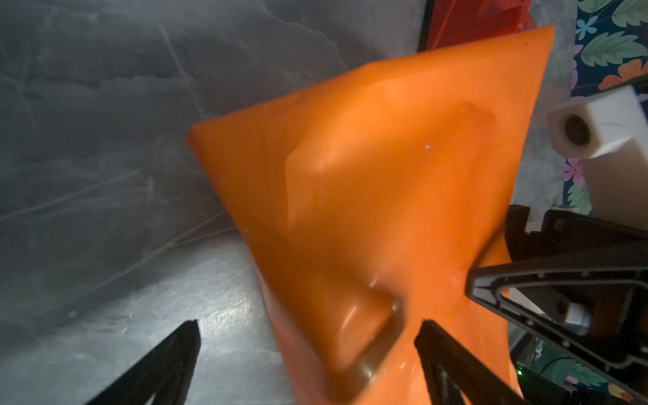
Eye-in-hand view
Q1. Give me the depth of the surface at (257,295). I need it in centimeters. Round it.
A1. Close to 14 centimeters.

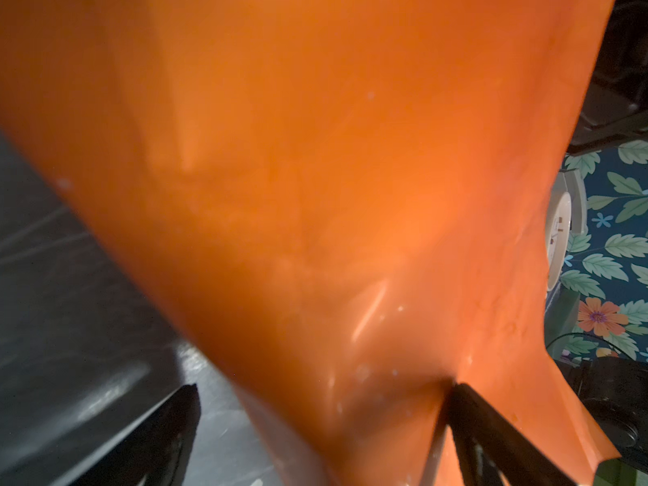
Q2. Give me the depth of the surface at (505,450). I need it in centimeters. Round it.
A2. Close to 7 centimeters.

